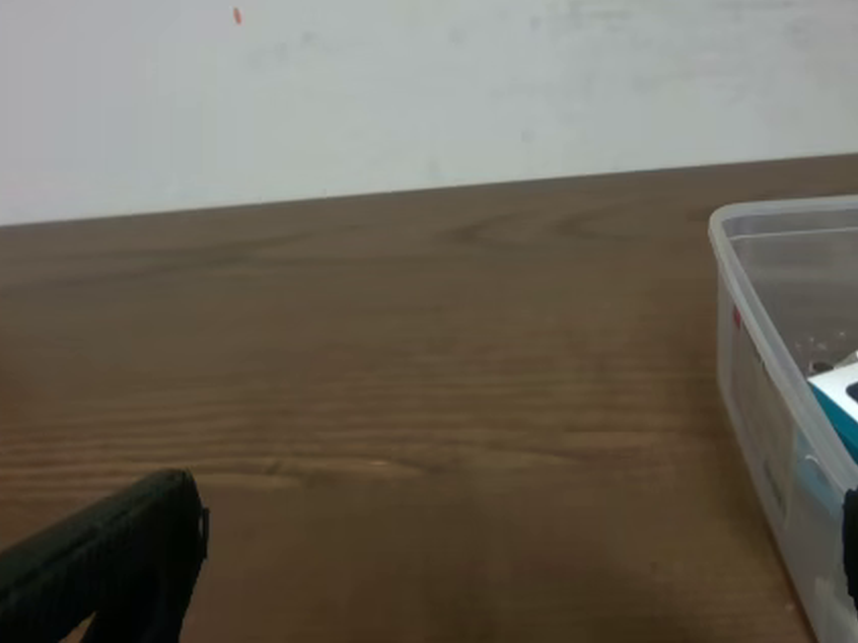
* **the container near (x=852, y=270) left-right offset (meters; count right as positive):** +0.170
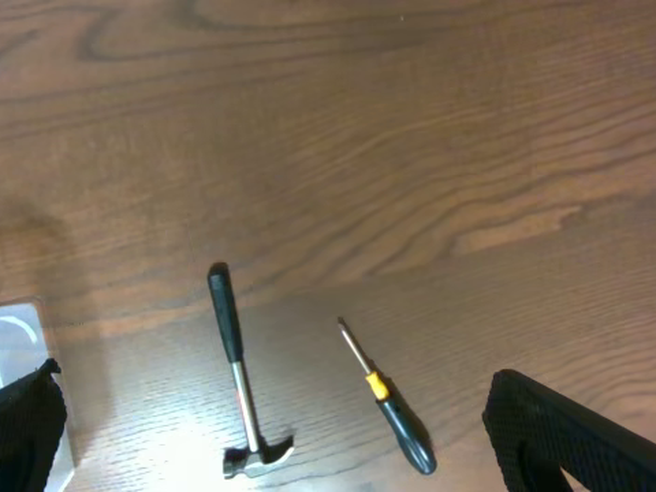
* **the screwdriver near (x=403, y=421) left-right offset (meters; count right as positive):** +0.115
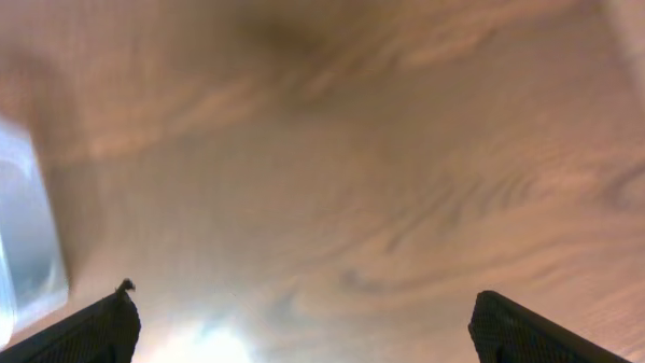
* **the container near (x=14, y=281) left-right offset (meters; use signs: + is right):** -0.204
